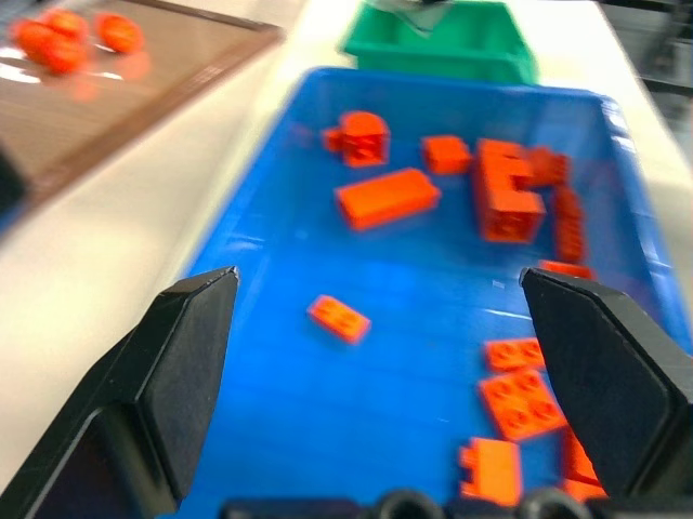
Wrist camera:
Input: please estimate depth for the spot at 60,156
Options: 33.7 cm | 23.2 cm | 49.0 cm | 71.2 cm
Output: 33.7 cm
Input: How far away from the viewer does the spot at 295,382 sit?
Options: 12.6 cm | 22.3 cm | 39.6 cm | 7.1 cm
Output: 22.3 cm
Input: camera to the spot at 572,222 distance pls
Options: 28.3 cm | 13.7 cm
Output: 28.3 cm
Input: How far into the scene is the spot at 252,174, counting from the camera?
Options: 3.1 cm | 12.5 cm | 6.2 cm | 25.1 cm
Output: 25.1 cm
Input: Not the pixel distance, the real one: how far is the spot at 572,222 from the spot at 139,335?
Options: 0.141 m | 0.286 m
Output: 0.286 m
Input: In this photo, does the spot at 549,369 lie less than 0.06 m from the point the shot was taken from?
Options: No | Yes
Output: No
